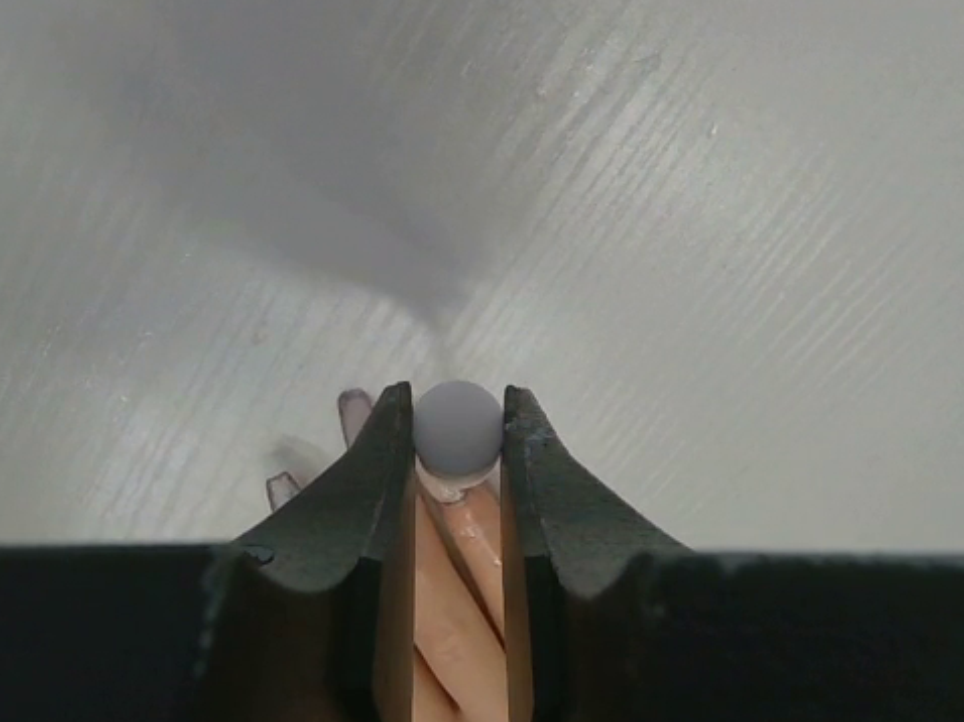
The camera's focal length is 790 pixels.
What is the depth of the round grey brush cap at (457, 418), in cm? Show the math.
Real span ≈ 1.7 cm
Opposite edges: (457, 382), (457, 483)
Apparent span = 483 - 382 = 101 px
Depth = focal length · real span / apparent span = 790 · 1.7 / 101 = 13.3 cm
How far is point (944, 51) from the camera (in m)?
0.16
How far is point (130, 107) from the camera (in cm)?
14.3
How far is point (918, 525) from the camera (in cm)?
22.0
